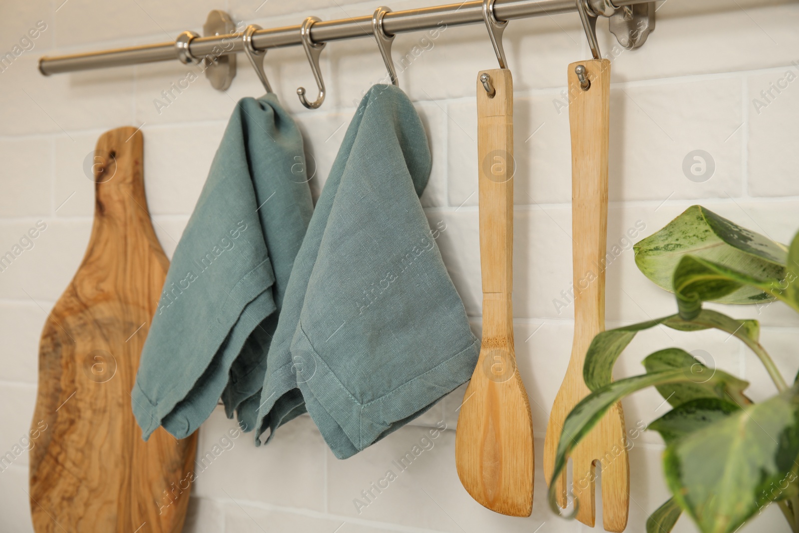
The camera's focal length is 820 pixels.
Between the folded kitchen towel @ (367, 292) and the wooden spatula @ (496, 363), the physically larger object is the wooden spatula.
Of the pair the spatula handle @ (588, 193) and the metal s-hook @ (313, 61), the one farther out is the metal s-hook.
From the image, the width of the cutting board handle @ (120, 198) is estimated at 4.5 centimetres.
